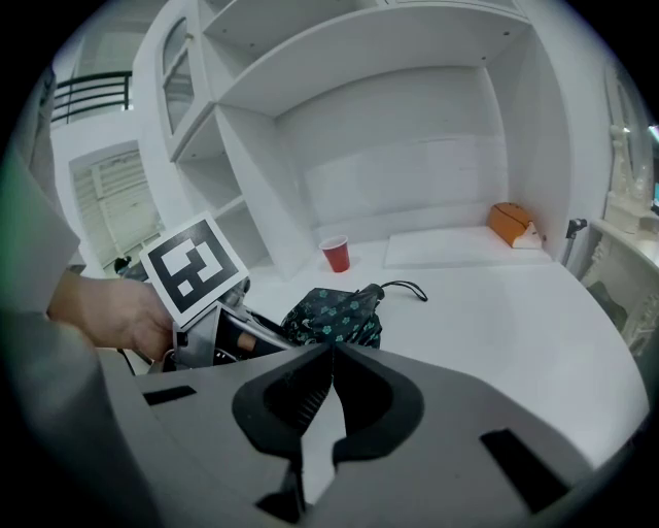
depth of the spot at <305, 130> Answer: roughly 43.0 cm
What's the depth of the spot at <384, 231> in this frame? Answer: roughly 52.5 cm
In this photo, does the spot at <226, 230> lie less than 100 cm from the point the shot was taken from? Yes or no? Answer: yes
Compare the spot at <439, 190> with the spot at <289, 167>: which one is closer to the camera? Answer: the spot at <439, 190>
